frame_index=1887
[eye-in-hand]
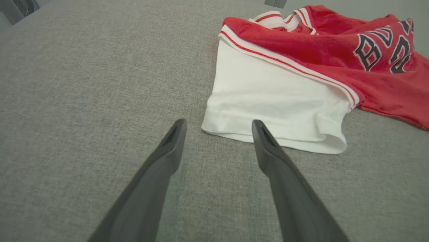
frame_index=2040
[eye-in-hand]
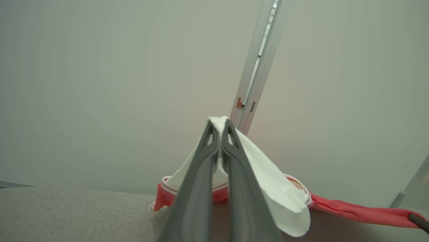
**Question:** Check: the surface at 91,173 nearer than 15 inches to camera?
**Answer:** no

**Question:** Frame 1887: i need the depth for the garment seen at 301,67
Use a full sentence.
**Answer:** The camera sees the garment seen at 301,67 at a depth of 6.8 inches.

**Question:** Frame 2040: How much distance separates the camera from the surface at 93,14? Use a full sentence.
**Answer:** Measured from the camera, the surface at 93,14 is 14.9 inches away.

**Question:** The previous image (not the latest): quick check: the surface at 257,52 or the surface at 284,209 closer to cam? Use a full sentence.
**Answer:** In the depth comparison of the surface at 257,52 and the surface at 284,209, the closer one is the surface at 284,209.

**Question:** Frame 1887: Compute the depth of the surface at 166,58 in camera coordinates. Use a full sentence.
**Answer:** Looking through the camera, the surface at 166,58 is about 6.6 inches away.

